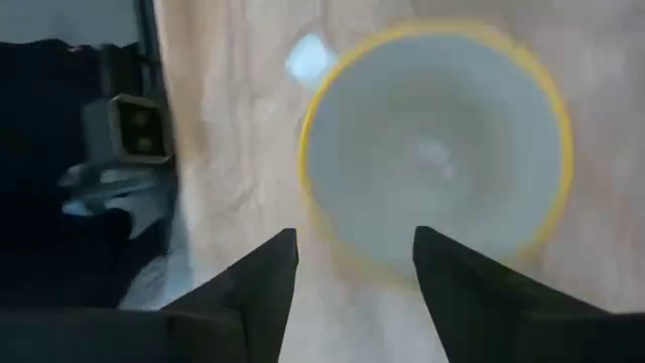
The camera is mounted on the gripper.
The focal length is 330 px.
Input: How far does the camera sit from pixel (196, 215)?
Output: Roughly 26.2cm from the viewpoint.
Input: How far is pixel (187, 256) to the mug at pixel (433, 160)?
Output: Looks like 20.4cm.
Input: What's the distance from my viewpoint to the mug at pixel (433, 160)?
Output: Close to 21.0cm.
